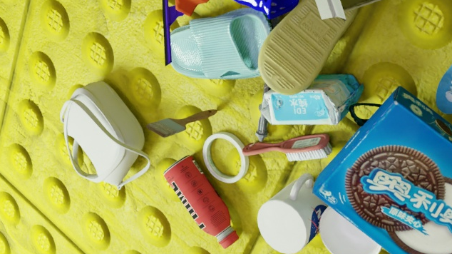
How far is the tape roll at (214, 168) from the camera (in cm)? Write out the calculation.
Opposite edges: (226, 132), (226, 183)
True size parallel to the image plane ≈ 9.1 cm
Apparent size = 183 − 132 = 51 px
Focal length ≈ 650 px
Distance from the camera = focal length × true size / apparent size = 650 × 9.1 / 51 = 116.0 cm
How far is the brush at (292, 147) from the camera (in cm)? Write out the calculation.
Opposite edges: (243, 154), (331, 145)
True size parallel to the image plane ≈ 14.5 cm
Apparent size = √((331 − 243)² + (154 − 145)²) = 88 px
Distance from the camera = focal length × true size / apparent size = 650 × 14.5 / 88 = 107.1 cm
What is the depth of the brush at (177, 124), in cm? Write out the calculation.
Opposite edges: (148, 129), (217, 110)
True size parallel to the image plane ≈ 12.1 cm
Apparent size = √((217 − 148)² + (129 − 110)²) = 72 px
Distance from the camera = focal length × true size / apparent size = 650 × 12.1 / 72 = 109.2 cm
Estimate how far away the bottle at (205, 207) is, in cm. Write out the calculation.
Opposite edges: (175, 162), (231, 245)
True size parallel to the image plane ≈ 18.1 cm
Apparent size = √((231 − 175)² + (245 − 162)²) = 100 px
Distance from the camera = focal length × true size / apparent size = 650 × 18.1 / 100 = 117.7 cm
